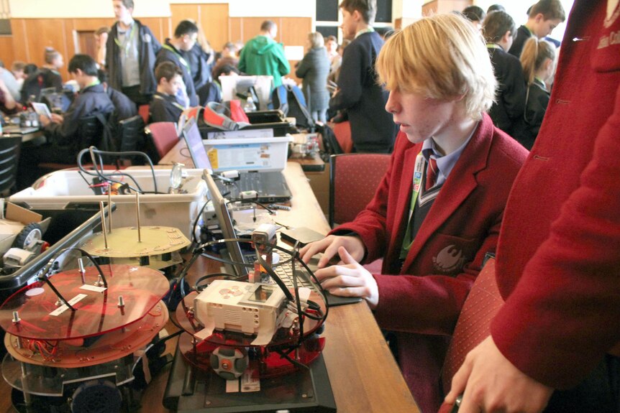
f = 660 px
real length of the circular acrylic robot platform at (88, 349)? 0.6 ft
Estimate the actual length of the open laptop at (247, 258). 1.0 ft
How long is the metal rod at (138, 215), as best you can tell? 0.3 ft
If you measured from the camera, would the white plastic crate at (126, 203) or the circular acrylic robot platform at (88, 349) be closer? the circular acrylic robot platform
